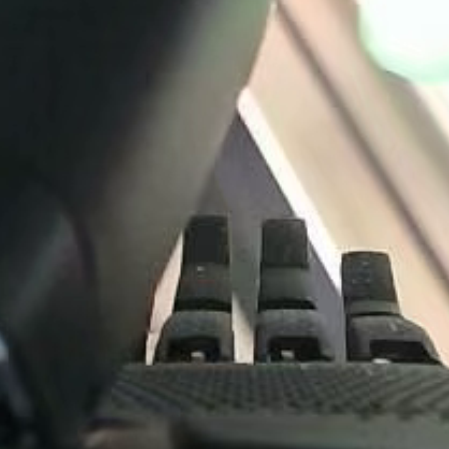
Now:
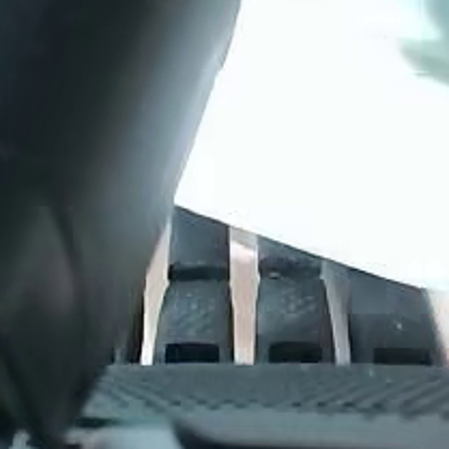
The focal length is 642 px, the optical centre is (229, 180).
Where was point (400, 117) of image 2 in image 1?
hidden
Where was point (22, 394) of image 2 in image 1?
on the gripper
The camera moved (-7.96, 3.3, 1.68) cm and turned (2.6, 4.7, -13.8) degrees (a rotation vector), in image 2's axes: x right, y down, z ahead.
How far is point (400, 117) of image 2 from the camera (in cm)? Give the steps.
Same point in image 1: hidden, so can't triangulate
Depth by eye ≈ 9.8 cm
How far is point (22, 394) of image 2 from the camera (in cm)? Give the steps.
Same point in image 1: it moves with the camera, so can't triangulate
Depth by eye ≈ 5.4 cm
